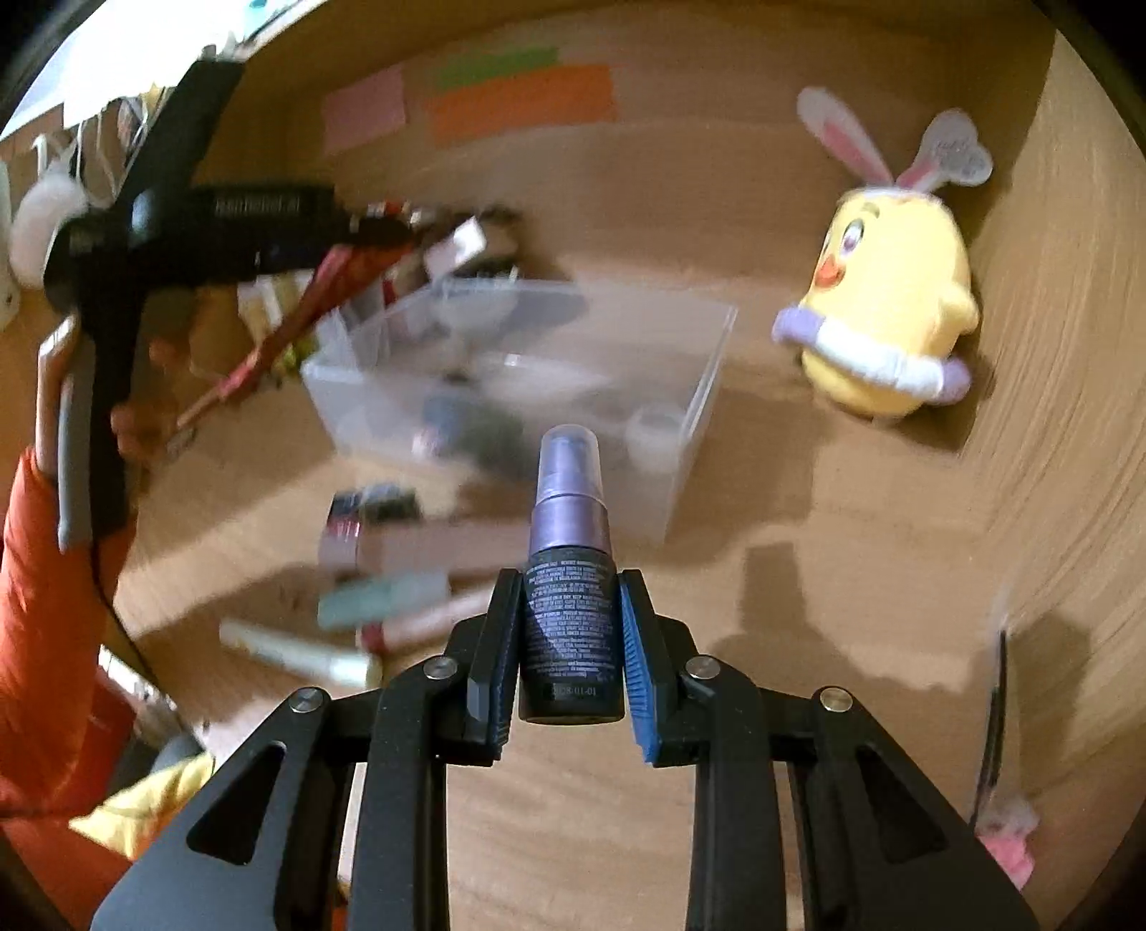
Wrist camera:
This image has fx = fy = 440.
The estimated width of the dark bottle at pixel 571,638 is 2.3 cm.
